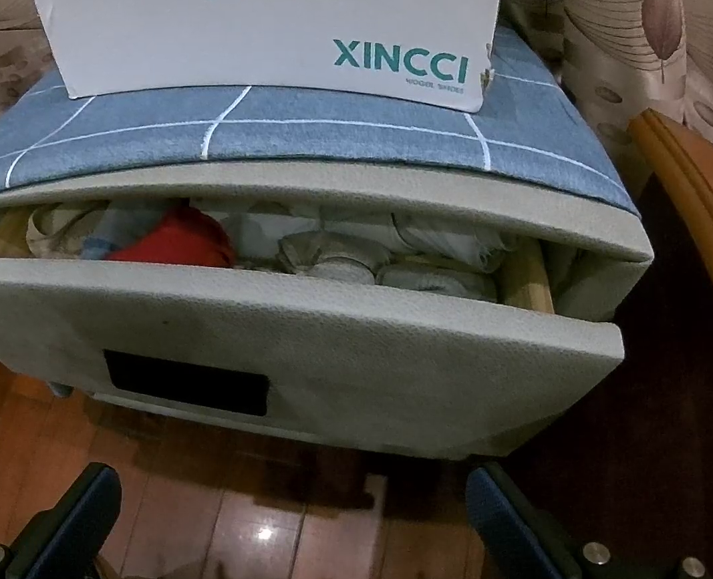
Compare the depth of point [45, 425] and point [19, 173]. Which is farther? Point [45, 425].
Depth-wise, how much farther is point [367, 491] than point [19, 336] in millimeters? 292 millimeters.
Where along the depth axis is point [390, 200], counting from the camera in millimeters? 166 millimeters.
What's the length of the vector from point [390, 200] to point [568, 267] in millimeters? 116 millimeters.
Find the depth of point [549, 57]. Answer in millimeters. 371 millimeters.
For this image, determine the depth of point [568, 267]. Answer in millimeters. 212 millimeters.
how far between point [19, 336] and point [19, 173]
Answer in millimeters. 109 millimeters.
